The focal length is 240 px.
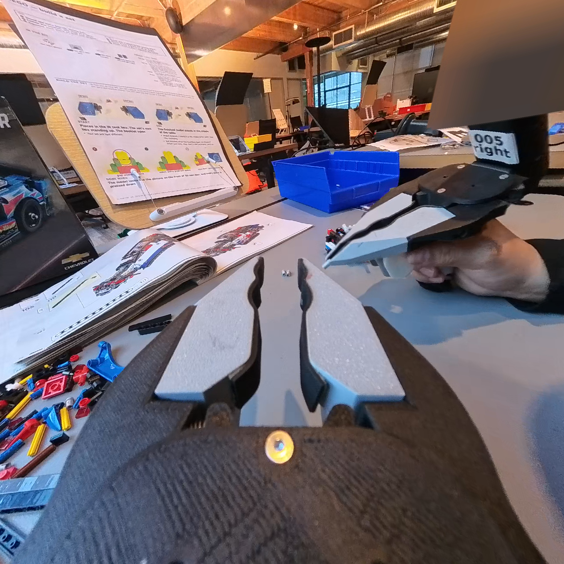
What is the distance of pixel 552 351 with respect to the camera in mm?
194

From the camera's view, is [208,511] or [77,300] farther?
[77,300]

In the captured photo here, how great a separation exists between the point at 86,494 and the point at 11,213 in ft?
1.729

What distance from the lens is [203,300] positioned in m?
0.097

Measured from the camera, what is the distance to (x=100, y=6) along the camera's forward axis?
14.495 feet

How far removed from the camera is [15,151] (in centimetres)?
35.3

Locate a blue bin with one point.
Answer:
(335,183)

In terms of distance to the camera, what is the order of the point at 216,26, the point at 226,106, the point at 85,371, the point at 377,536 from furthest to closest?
the point at 216,26 > the point at 226,106 > the point at 85,371 > the point at 377,536

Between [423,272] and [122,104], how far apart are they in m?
0.603

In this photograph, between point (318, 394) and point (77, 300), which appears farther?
point (77, 300)

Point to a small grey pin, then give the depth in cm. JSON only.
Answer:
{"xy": [287, 273], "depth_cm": 34.3}

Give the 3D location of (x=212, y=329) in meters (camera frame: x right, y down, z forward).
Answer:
(-0.024, 0.017, 0.083)

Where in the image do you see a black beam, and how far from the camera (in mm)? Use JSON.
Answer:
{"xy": [149, 324], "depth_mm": 282}

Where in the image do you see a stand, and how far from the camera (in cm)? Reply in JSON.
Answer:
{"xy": [95, 183], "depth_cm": 40.3}

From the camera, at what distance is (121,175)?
1.409 ft

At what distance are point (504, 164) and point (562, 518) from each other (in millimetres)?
230

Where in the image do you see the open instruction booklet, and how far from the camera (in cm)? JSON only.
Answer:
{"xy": [128, 274], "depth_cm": 33.2}

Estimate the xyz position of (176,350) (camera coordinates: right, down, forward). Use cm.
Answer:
(-3.4, 2.2, 7.6)

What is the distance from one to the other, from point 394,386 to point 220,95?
215.2cm

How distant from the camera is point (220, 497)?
43 mm

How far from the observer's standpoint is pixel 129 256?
37.2cm

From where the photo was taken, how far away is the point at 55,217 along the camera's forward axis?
0.405 meters
